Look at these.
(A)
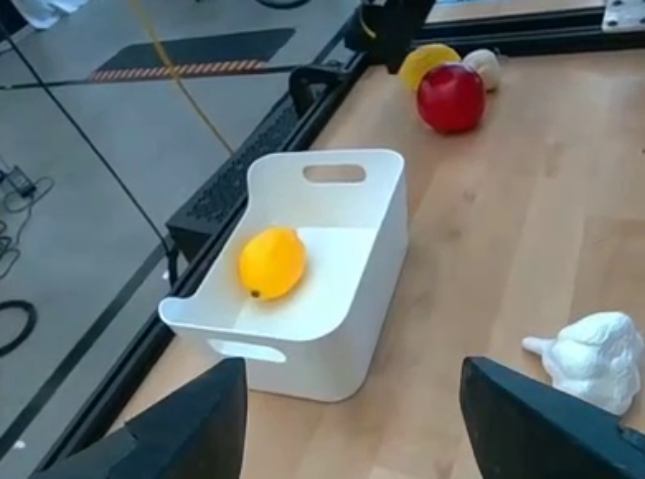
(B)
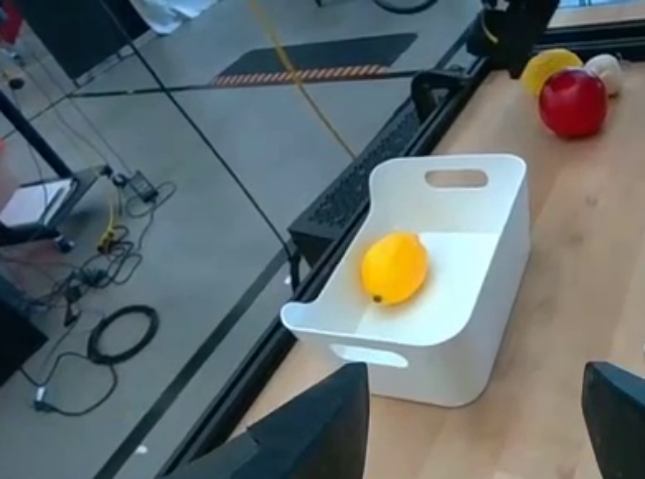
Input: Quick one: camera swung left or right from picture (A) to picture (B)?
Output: Left
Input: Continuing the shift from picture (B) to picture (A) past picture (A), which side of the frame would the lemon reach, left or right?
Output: Left
